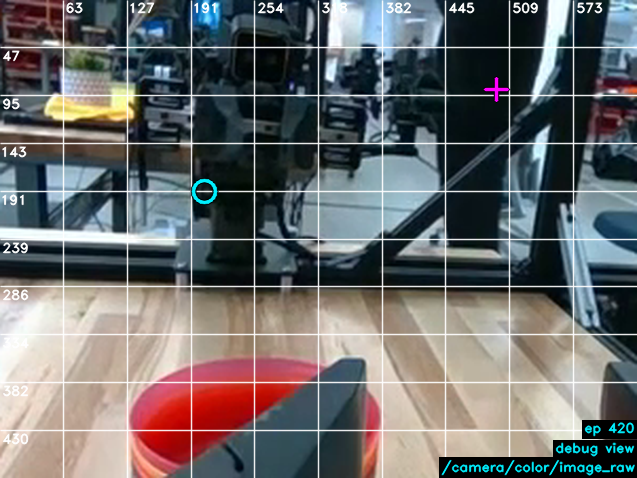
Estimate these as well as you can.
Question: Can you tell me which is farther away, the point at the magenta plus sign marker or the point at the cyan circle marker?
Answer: The point at the magenta plus sign marker.

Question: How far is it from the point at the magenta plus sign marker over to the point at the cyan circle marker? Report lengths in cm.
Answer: 142.5 centimeters.

